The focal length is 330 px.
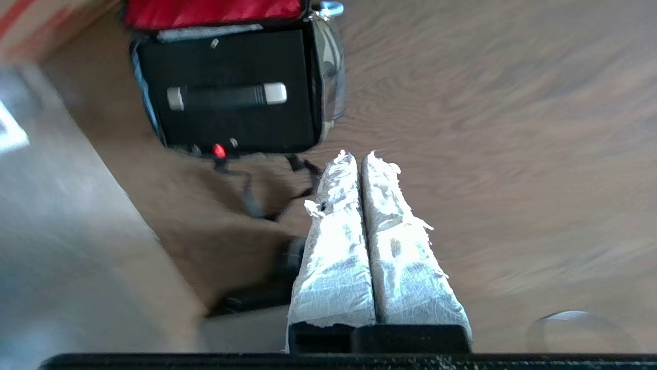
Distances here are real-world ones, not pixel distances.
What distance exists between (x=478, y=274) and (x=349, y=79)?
1.602 feet

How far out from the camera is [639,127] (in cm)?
52.6

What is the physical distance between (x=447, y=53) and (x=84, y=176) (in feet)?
2.923

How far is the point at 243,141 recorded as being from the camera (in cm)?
53.5

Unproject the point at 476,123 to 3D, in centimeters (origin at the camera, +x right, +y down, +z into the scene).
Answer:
(25.9, -11.1, 57.9)

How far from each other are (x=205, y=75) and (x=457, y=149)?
1.464ft

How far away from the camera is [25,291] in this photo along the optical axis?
1126 mm

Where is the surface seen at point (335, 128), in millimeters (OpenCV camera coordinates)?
(14, -112, 643)

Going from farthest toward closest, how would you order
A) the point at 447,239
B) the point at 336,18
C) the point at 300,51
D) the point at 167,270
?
the point at 167,270 → the point at 447,239 → the point at 336,18 → the point at 300,51

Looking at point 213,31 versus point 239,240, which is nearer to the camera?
point 213,31

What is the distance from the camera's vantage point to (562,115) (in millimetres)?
542

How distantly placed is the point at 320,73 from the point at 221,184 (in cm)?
40.7

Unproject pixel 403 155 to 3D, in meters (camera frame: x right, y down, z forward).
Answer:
(0.144, -0.059, 0.634)

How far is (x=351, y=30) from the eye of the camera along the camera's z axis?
0.566 meters

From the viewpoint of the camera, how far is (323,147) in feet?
2.177

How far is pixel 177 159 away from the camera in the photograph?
754mm

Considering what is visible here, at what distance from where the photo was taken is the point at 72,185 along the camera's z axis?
2.845ft

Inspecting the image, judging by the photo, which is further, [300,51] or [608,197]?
[608,197]

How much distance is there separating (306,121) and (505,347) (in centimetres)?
71.7

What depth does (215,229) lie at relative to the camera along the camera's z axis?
81.8cm

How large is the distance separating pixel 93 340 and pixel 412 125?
4.272 ft

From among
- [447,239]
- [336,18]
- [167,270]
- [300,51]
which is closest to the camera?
[300,51]
